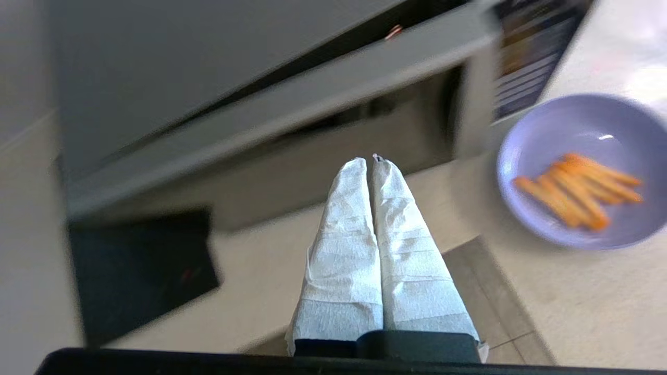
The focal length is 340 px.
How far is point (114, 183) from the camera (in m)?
0.28
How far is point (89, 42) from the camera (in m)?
0.31
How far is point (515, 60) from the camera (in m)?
0.30
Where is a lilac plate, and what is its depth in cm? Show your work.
Position in the image: (598, 126)
Endpoints: (582, 95), (582, 248)
Size in the image = 248 − 95 = 153 px
Physical size ≈ 19.3 cm
Distance from the camera = focal length × physical size / size in the image = 340 × 19.3 / 153 = 42.9 cm
